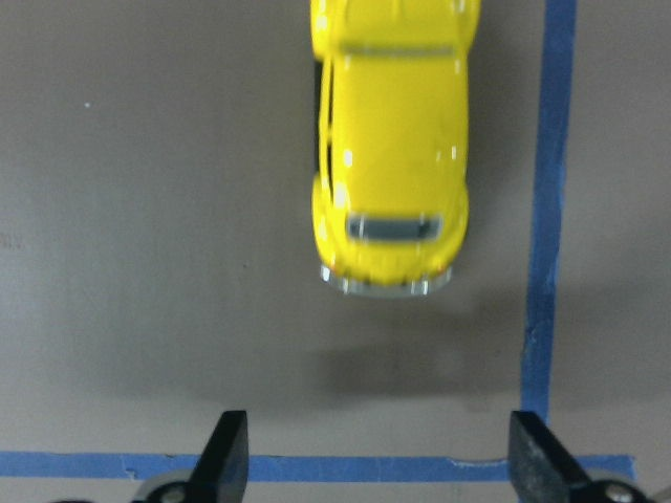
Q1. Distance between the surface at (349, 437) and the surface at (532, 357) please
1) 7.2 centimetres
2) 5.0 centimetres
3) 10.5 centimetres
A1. 1

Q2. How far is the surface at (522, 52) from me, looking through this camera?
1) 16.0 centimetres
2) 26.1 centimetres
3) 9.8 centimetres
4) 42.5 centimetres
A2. 1

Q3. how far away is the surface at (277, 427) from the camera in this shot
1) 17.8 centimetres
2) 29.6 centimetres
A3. 1

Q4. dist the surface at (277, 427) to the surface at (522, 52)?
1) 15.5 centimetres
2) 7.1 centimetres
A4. 1

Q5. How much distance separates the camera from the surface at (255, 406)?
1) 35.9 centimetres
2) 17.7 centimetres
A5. 2

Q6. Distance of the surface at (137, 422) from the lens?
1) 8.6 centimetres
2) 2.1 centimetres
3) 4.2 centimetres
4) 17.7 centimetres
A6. 4

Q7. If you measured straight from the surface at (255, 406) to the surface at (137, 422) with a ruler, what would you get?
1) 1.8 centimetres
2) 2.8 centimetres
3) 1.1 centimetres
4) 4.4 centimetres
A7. 4

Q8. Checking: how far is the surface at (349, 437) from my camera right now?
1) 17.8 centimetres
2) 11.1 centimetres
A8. 1

